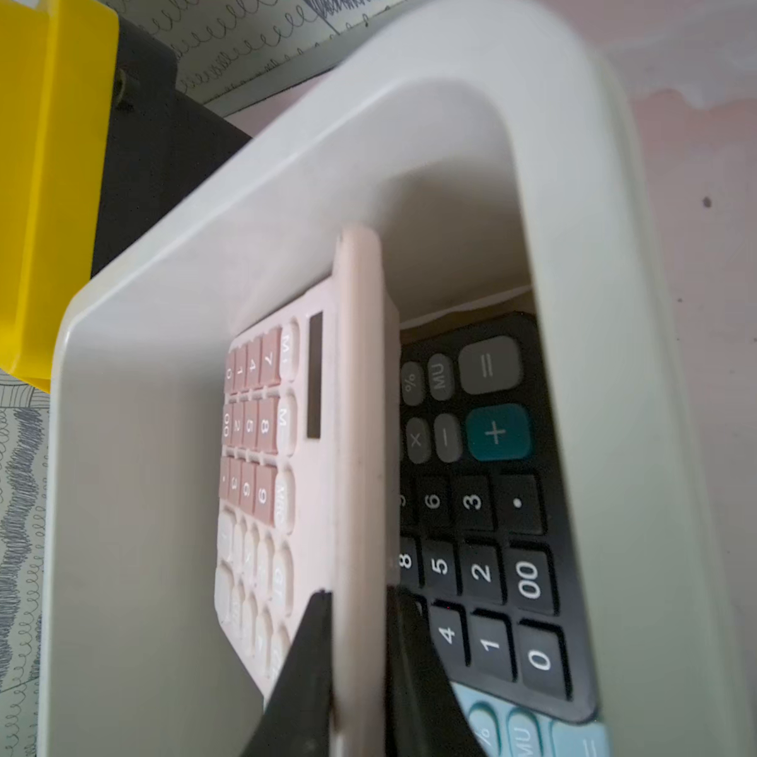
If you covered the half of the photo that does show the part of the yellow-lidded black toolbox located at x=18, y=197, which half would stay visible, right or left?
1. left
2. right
2. right
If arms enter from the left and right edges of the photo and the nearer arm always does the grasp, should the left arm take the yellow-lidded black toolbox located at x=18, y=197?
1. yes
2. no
1. yes
